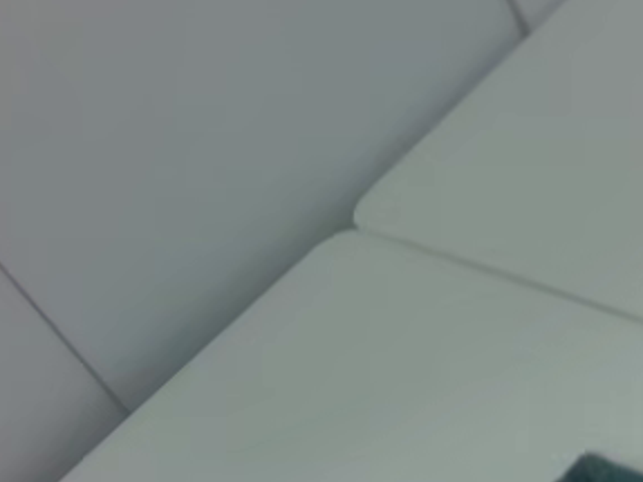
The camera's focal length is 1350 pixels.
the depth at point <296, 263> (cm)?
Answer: Its depth is about 93.7 centimetres.
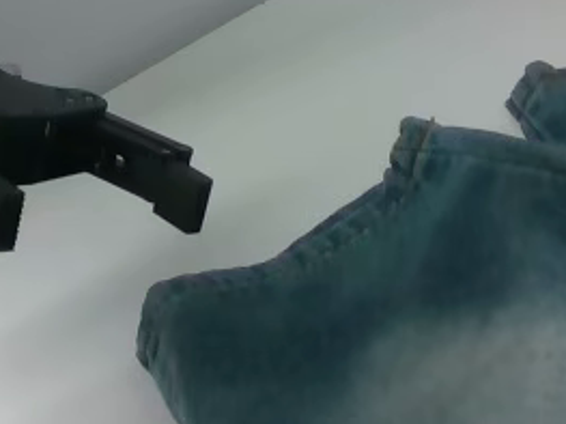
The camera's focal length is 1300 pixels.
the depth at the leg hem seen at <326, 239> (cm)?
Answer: Its depth is about 54.2 centimetres.
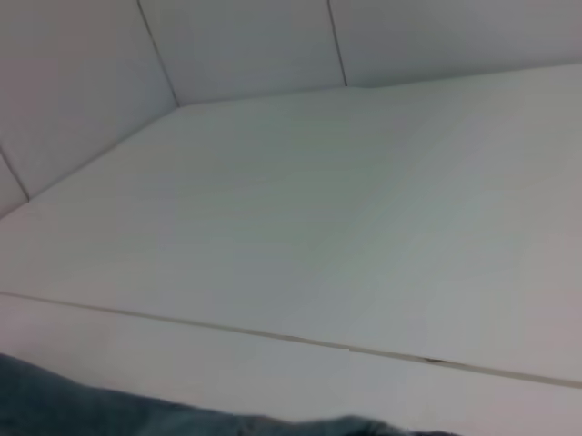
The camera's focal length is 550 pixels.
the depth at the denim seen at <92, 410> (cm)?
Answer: Its depth is about 38.2 centimetres.
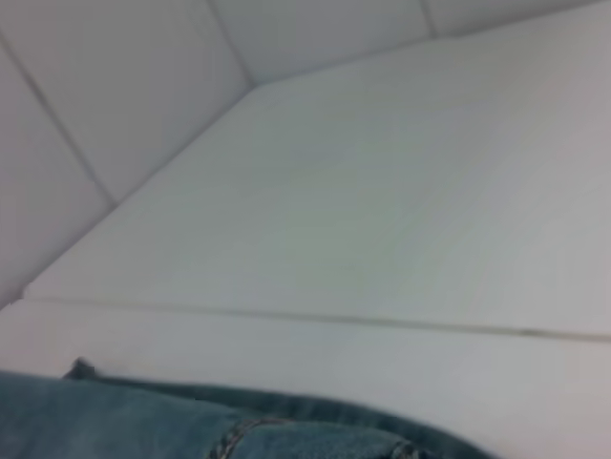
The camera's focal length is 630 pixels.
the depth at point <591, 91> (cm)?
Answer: Its depth is about 60.8 centimetres.
